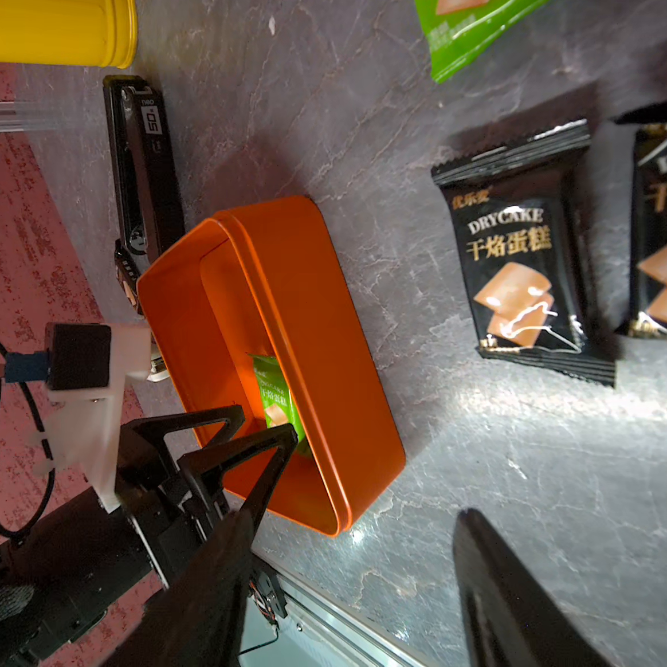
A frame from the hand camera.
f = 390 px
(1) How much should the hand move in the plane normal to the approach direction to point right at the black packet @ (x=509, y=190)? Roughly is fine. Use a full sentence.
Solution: For a straight-on approach to the black packet @ (x=509, y=190), shift the end effector 6 centimeters right and 6 centimeters up.
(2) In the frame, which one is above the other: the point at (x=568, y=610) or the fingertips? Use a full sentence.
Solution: The fingertips appear above the point at (x=568, y=610) in the frame.
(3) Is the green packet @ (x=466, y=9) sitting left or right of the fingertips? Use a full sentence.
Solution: Relative to the end effector, the green packet @ (x=466, y=9) falls on the right.
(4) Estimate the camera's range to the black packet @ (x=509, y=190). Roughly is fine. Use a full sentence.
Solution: By my estimate, the black packet @ (x=509, y=190) is 14 centimeters from the camera.
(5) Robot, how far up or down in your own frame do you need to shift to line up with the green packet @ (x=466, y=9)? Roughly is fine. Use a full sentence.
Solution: Aligning the fingers with the green packet @ (x=466, y=9), as seen in the wrist camera, takes a vertical move of 12 centimeters up.
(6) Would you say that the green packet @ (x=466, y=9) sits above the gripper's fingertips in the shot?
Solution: Yes.
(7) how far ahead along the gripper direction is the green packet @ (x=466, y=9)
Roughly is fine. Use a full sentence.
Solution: The along-axis distance from the fingertips to the green packet @ (x=466, y=9) works out to 9 centimeters.
